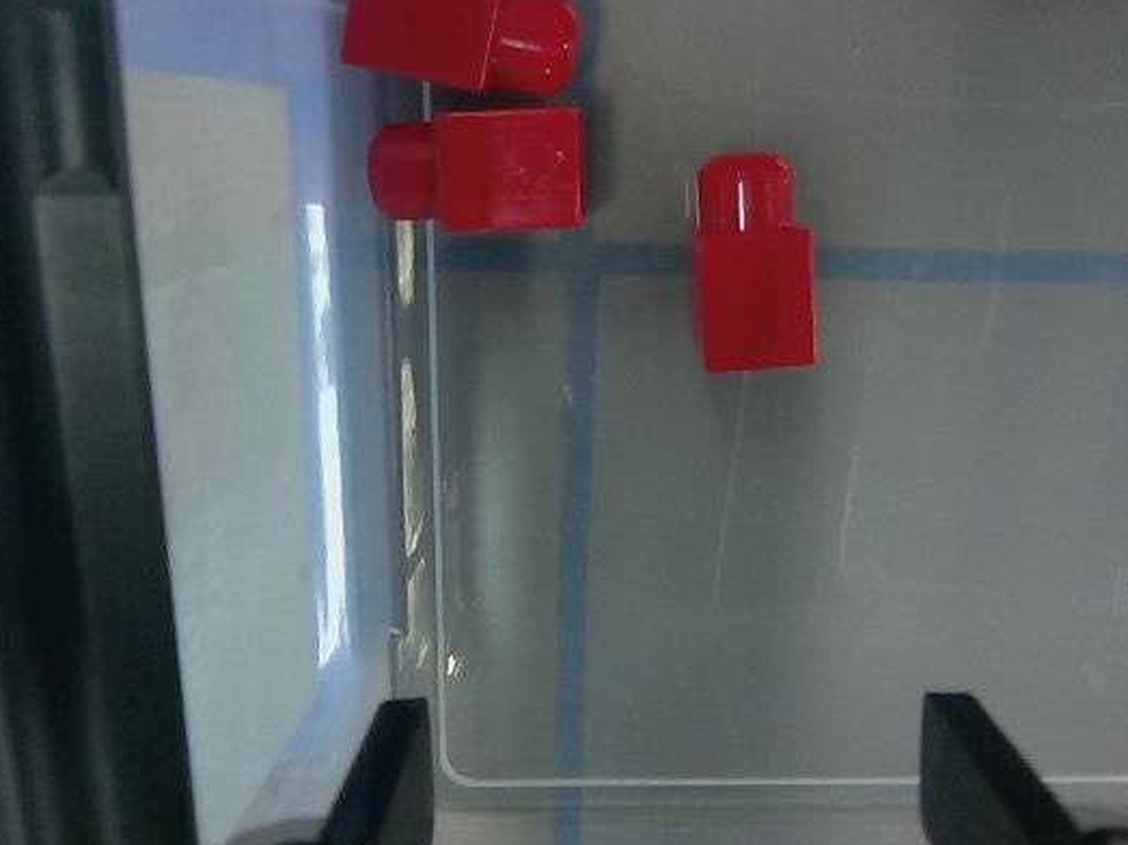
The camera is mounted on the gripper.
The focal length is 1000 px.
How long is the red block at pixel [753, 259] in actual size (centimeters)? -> 5.8 cm
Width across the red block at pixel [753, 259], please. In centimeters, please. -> 3.1 cm
